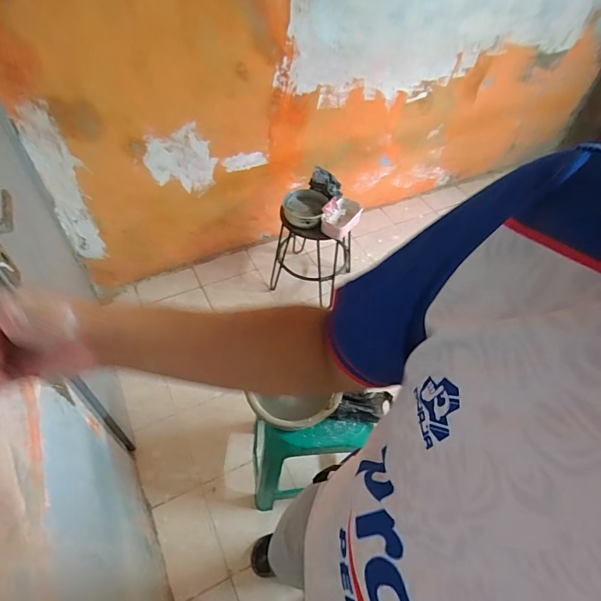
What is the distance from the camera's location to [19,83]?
125.5cm

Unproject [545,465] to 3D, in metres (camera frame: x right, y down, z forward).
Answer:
(0.109, 0.073, 0.179)

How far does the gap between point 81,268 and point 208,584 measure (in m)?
1.345

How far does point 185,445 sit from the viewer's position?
1.467 meters

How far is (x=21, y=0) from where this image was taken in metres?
1.125

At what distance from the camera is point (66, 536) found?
683 millimetres

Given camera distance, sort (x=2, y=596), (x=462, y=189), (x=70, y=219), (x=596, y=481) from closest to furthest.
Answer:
(x=596, y=481)
(x=2, y=596)
(x=70, y=219)
(x=462, y=189)

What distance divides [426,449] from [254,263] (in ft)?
6.315

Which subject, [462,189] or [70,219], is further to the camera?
[462,189]

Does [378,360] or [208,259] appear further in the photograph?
[208,259]

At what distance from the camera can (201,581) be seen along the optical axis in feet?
4.047

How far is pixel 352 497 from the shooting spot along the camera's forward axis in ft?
1.179

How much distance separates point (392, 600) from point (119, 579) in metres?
0.850

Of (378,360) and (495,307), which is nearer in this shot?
(495,307)

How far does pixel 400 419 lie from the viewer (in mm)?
281

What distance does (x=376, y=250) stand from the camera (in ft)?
7.251

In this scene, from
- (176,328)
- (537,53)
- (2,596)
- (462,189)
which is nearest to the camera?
(176,328)

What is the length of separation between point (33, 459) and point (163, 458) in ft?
2.722

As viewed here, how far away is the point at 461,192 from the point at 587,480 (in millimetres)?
2727

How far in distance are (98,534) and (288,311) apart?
754 mm

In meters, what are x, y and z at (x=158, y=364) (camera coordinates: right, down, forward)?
(-0.134, 0.060, 0.373)

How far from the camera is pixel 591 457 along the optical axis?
0.167 metres

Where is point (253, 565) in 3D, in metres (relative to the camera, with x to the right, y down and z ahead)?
(-0.150, 0.842, 1.272)
